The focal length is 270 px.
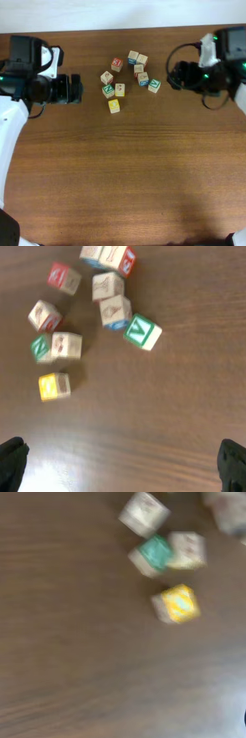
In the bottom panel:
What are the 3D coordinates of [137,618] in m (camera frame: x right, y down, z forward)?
(0.016, 0.004, 0.307)

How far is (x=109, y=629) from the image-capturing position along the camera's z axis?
0.298 m

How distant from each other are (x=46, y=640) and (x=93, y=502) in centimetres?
16.1

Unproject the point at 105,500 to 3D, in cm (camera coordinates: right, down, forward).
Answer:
(-2.0, -13.0, 30.6)

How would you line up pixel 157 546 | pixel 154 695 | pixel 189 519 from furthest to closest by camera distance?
1. pixel 189 519
2. pixel 154 695
3. pixel 157 546

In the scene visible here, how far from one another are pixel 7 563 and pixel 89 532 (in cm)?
9.3

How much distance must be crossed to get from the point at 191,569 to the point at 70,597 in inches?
5.83

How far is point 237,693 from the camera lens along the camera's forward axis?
333 millimetres

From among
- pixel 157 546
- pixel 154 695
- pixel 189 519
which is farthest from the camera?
pixel 189 519

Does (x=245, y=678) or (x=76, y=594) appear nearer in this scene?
(x=76, y=594)

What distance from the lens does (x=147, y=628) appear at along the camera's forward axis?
0.309 m

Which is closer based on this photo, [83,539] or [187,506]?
[83,539]

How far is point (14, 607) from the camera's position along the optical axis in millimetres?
275

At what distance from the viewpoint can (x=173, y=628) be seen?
0.317 metres

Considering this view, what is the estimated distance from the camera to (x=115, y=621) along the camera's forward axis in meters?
0.300

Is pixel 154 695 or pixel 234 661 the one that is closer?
pixel 154 695

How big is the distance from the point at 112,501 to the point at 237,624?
210 mm

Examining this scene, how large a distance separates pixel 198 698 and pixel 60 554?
0.741ft

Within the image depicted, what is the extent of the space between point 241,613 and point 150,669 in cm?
13.7

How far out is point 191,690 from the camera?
318mm

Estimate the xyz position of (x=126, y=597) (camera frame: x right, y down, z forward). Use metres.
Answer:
(0.004, -0.020, 0.305)

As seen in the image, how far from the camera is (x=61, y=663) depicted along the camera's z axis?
11.15 inches

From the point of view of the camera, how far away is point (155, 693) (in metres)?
0.307
